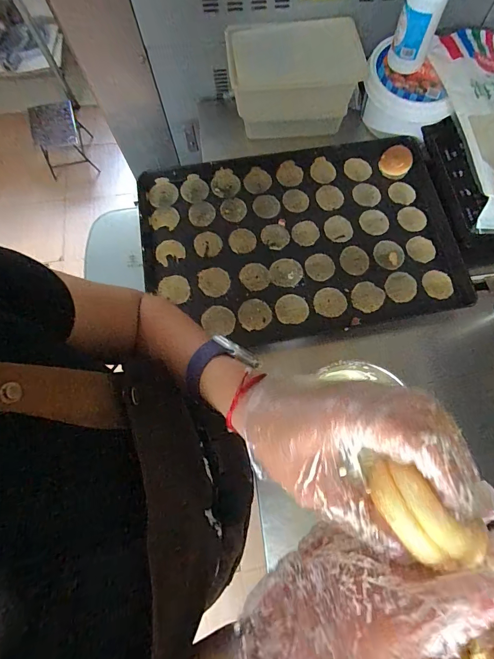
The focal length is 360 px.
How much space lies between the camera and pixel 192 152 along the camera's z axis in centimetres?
104.3

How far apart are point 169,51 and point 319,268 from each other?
1.923ft

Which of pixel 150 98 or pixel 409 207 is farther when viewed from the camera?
pixel 150 98

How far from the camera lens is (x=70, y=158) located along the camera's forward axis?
1.62 metres

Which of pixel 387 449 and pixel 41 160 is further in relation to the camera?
pixel 41 160

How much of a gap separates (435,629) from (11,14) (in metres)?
2.29

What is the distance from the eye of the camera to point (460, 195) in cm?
67.2

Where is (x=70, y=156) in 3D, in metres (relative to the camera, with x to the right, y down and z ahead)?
(-0.775, -0.793, 1.620)

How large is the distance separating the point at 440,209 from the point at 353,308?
0.967ft

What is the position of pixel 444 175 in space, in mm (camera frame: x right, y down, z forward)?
(416, -327, 695)

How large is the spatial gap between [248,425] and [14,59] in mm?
2193

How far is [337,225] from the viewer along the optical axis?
0.72m

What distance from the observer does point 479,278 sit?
701 mm

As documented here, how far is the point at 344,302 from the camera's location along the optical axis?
66.3 centimetres

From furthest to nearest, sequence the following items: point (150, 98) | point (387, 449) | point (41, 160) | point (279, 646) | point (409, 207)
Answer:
point (41, 160) → point (150, 98) → point (409, 207) → point (279, 646) → point (387, 449)

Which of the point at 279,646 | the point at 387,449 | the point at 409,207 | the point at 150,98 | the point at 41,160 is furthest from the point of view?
the point at 41,160

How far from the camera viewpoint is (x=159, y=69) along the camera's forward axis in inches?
31.65

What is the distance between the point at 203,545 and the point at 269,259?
1.619 ft

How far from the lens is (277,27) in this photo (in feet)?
2.21

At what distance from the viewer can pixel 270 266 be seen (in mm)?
693

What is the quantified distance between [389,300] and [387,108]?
16.69 inches

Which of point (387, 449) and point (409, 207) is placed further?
point (409, 207)

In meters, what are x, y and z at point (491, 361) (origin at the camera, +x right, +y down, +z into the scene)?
(0.596, 0.068, 0.837)
